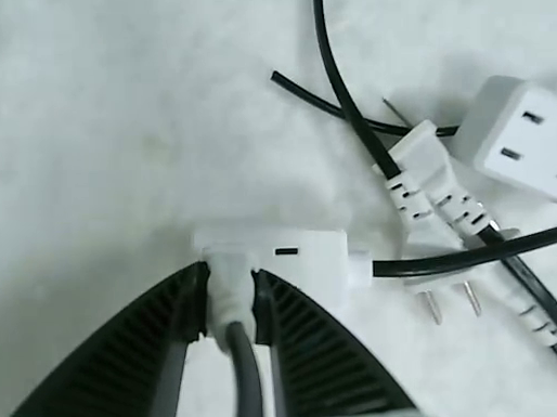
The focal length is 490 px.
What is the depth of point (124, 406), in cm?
8.4
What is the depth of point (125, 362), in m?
0.095
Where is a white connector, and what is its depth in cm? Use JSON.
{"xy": [525, 135], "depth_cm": 14.5}
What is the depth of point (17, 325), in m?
0.159
